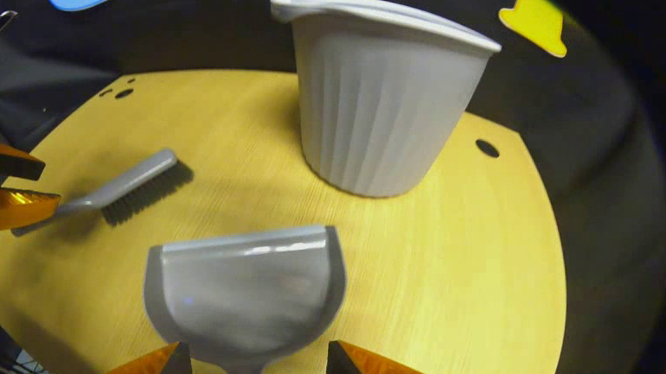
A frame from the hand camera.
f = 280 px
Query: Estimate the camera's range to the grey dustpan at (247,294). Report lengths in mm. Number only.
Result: 242
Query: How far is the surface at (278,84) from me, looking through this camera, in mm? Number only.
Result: 562
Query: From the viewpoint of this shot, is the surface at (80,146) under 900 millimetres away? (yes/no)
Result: Yes
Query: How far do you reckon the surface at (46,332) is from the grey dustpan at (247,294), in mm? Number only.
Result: 284
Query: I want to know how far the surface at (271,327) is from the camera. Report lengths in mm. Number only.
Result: 223
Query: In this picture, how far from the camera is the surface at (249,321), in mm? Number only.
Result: 223
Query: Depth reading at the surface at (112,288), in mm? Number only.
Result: 219
